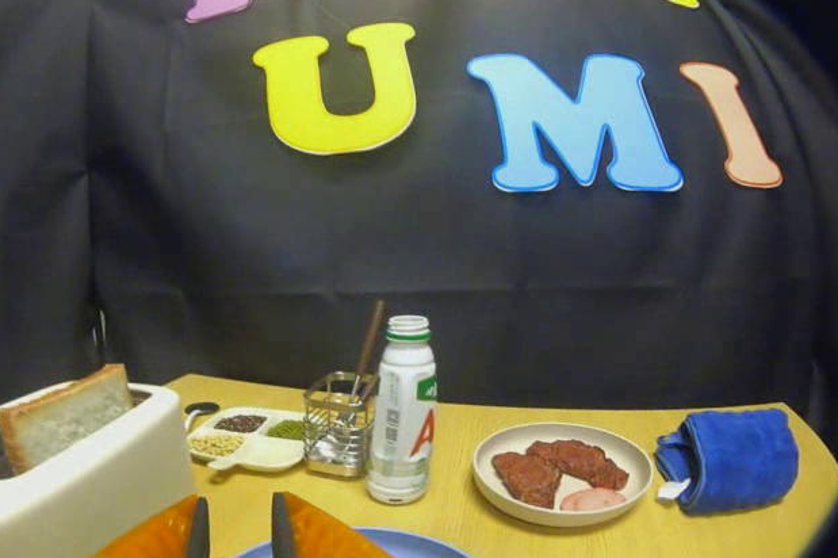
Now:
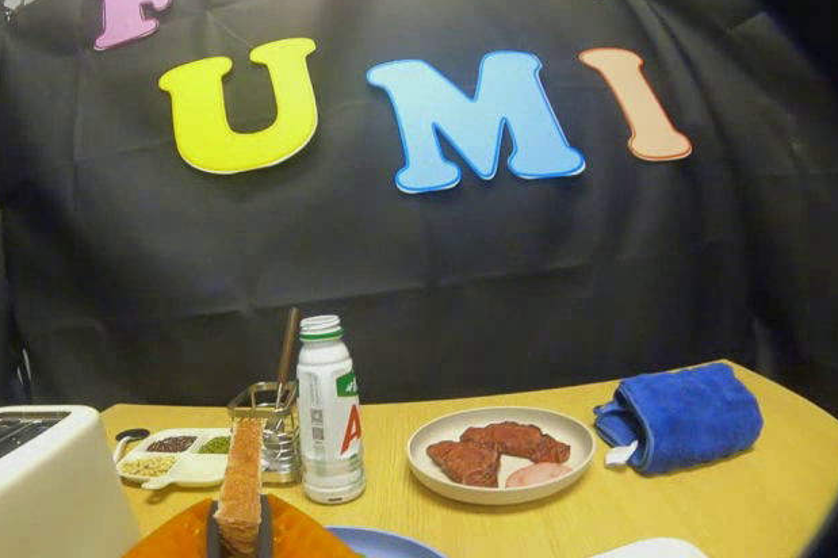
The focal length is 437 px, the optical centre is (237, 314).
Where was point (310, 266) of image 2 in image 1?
[398, 256]
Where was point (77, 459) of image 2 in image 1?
[155, 448]
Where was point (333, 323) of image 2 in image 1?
[422, 324]
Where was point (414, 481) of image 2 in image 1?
[475, 491]
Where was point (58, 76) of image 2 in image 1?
[149, 45]
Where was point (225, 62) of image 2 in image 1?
[321, 42]
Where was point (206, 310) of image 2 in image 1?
[291, 291]
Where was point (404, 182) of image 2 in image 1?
[500, 179]
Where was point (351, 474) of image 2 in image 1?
[415, 477]
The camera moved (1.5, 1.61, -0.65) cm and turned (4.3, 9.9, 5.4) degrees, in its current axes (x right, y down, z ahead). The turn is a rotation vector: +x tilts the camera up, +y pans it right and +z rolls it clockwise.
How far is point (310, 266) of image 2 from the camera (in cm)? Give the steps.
Match in image 1: (398, 256)
Lens distortion: too large to triangulate
Depth ~ 69.9 cm
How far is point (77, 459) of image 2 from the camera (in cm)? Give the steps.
Match in image 1: (155, 448)
Lens distortion: too large to triangulate
Depth ~ 23.9 cm
